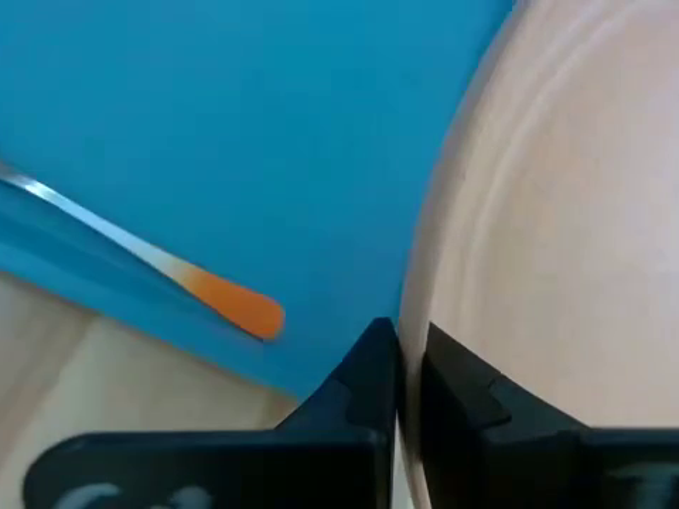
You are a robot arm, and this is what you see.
In this image, the depth of the spot at pixel (321,238) is roughly 25.7 centimetres.
The fork at (229,300) is at a depth of 22.1 centimetres.
The camera sees the spot at pixel (586,407) at a depth of 14.3 centimetres.
Measured in 3D, the distance from the spot at pixel (95,265) to the fork at (229,300) is 5.9 centimetres.
The depth of the spot at pixel (57,233) is 19.0 centimetres.
